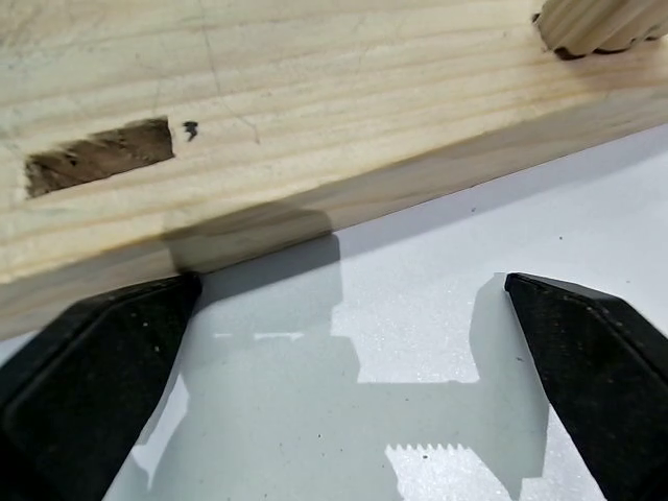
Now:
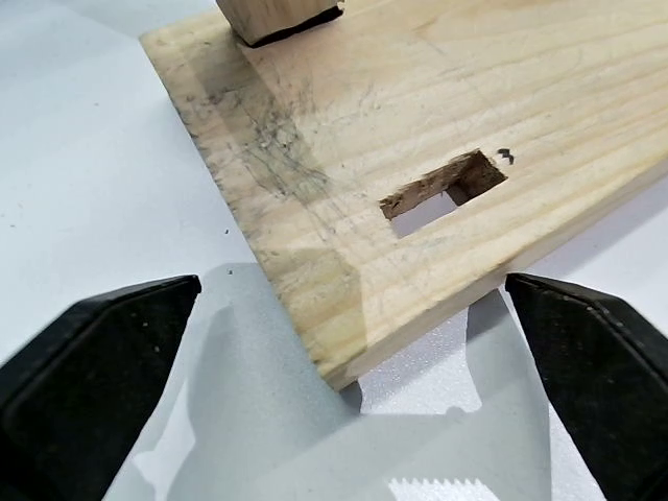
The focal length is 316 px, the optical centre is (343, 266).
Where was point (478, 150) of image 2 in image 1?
moved
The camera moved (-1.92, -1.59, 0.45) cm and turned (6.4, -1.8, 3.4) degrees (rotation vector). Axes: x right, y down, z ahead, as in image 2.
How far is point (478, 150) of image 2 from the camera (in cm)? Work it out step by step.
Match in image 1: it moved, so can't triangulate
Depth ≈ 9.7 cm
